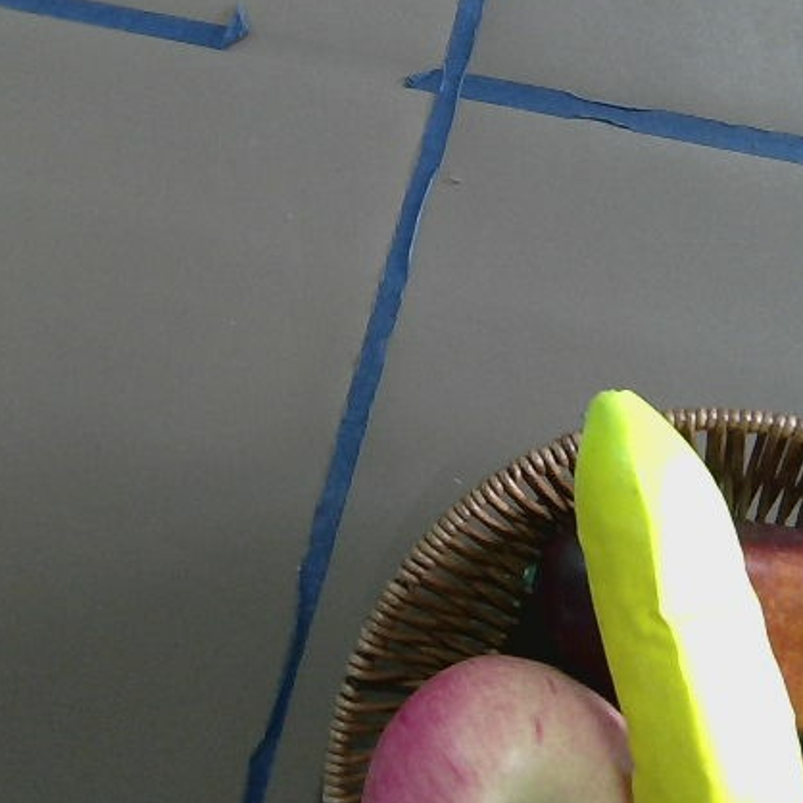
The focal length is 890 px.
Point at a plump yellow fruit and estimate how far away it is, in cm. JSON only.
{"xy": [692, 663], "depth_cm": 20.2}
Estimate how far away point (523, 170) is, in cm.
33.2
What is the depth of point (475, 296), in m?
0.328
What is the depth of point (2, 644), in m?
0.334
